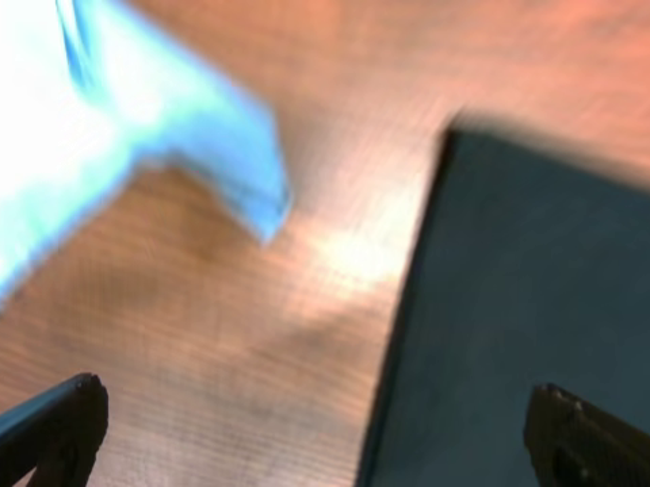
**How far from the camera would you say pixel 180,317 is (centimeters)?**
16.8 centimeters

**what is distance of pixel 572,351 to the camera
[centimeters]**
18.6 centimeters

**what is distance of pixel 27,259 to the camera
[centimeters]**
15.3 centimeters

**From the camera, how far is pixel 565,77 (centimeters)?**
18.2 centimeters

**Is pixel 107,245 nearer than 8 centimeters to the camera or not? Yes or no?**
no

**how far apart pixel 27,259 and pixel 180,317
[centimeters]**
5.7 centimeters

